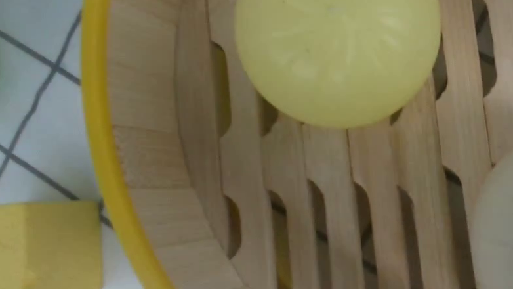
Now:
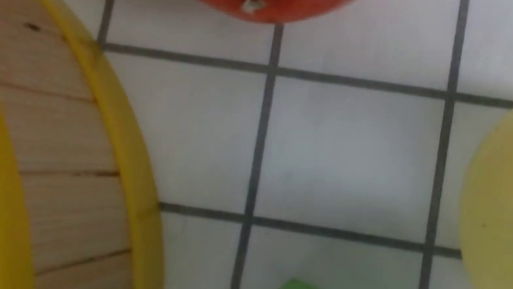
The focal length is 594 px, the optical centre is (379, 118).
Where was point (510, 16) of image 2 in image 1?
out of view
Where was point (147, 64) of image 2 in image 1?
out of view
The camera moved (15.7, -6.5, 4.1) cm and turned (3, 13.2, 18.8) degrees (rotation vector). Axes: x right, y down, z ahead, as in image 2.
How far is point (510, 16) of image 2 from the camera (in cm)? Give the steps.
Same point in image 1: out of view, so can't triangulate
Depth by eye ≈ 16.1 cm
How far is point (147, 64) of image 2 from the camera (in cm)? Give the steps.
Same point in image 1: out of view, so can't triangulate
Depth by eye ≈ 16.5 cm
